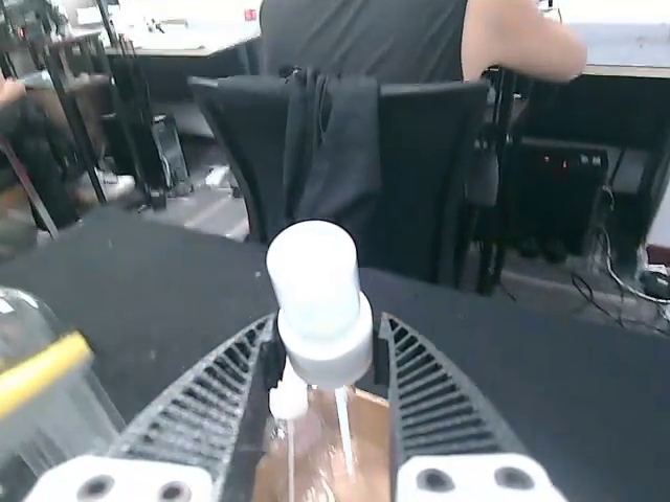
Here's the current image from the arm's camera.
[INFO] more distant: the spot at 412,354 or the spot at 21,369: the spot at 21,369
[INFO] which nearer the spot at 178,458 vs the spot at 626,317: the spot at 178,458
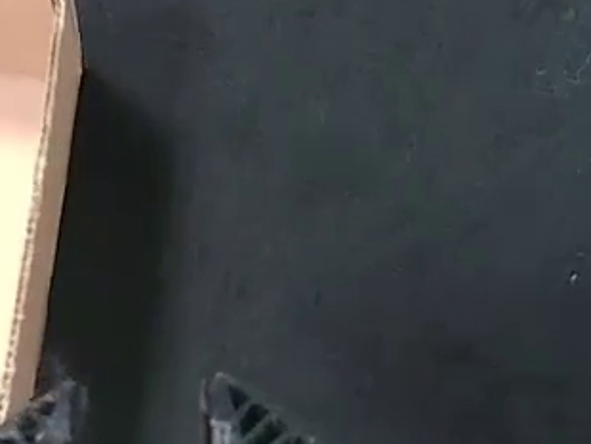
[INFO] more distant: the spot at 275,427 or the spot at 515,416: the spot at 515,416
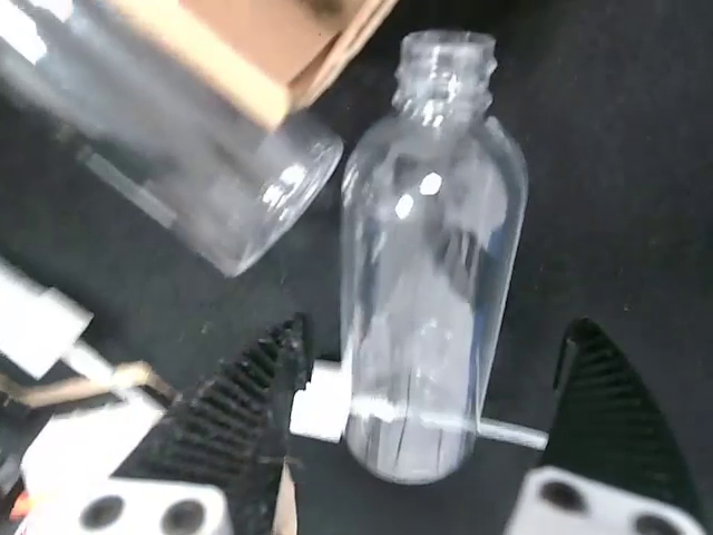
[INFO] more distant: the spot at 187,320 or the spot at 344,156: the spot at 187,320
